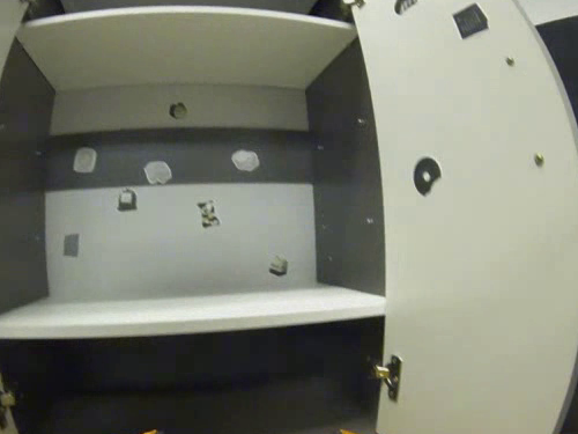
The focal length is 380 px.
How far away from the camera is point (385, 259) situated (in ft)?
1.469

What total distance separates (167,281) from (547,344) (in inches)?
22.15

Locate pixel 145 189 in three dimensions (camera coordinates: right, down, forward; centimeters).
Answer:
(-24.6, -6.1, 60.5)

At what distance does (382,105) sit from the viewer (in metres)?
0.429

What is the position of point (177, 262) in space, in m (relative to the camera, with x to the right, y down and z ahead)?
(-0.191, 0.085, 0.609)

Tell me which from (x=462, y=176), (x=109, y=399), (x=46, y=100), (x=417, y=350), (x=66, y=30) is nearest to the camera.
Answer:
(x=462, y=176)

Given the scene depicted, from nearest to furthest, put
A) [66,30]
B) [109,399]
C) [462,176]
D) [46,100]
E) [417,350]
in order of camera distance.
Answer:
[462,176]
[417,350]
[66,30]
[109,399]
[46,100]

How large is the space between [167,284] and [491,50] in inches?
23.50

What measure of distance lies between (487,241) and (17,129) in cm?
59.0

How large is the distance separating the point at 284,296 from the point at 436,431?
11.27 inches

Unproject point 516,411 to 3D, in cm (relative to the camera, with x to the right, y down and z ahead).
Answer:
(19.0, 16.2, 21.6)

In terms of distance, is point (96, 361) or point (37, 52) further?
point (96, 361)

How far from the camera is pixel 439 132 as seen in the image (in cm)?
33.3

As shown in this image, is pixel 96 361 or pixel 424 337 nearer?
pixel 424 337

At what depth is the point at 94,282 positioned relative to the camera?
55.7 cm

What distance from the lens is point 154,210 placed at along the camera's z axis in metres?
0.606

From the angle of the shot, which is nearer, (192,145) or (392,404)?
(392,404)

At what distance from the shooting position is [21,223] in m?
0.437

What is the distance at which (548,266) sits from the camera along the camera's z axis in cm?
21.8

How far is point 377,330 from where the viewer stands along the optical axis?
1.403 feet

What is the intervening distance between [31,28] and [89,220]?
0.382 meters

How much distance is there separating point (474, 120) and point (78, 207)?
594 mm

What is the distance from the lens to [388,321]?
40.2cm
